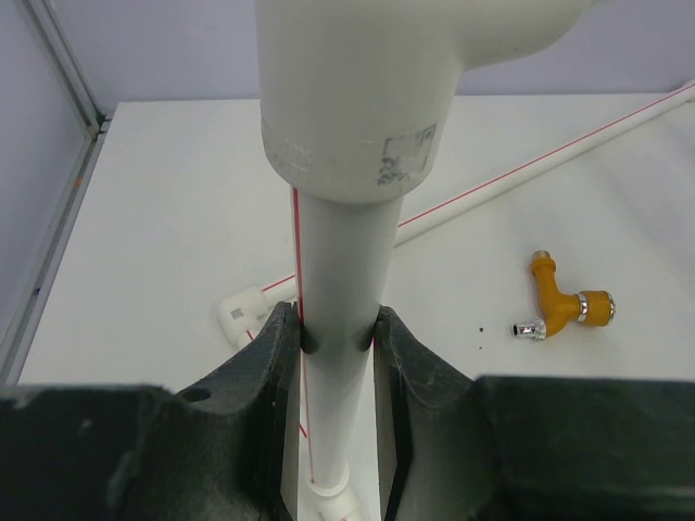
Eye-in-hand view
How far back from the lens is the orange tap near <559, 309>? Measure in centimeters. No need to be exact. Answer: Estimated at 45 cm.
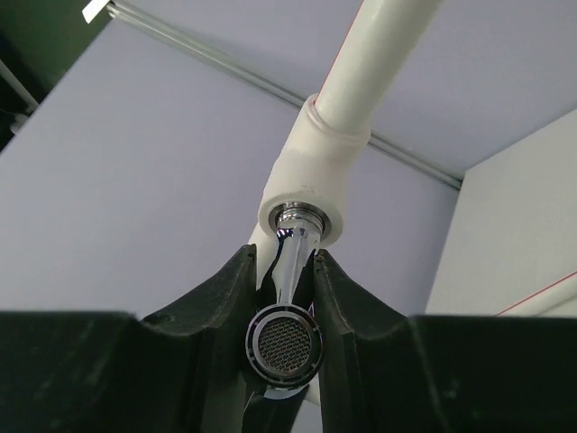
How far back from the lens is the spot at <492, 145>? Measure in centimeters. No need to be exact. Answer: Estimated at 73 cm.
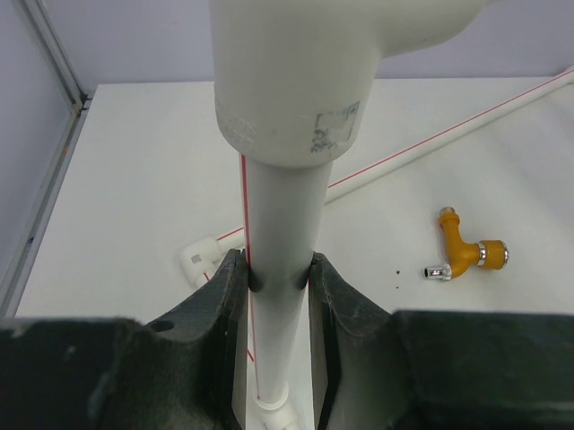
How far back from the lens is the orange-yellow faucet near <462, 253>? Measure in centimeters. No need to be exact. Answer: Estimated at 45 cm.
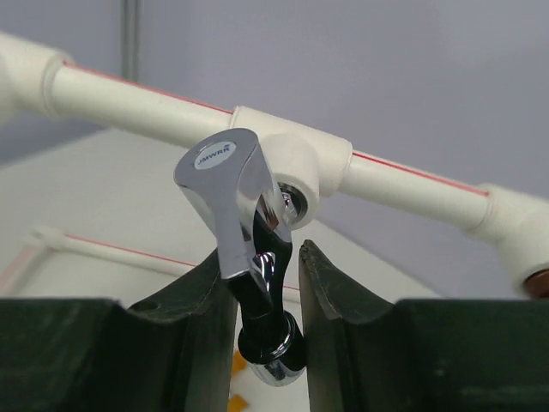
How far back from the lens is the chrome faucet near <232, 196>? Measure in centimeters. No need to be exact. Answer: Estimated at 9 cm.
